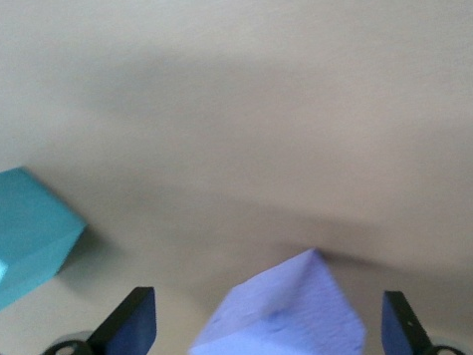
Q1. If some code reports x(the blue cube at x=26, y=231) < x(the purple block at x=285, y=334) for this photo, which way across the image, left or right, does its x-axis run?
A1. right

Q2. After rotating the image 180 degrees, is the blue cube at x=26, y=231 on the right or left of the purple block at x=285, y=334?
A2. right

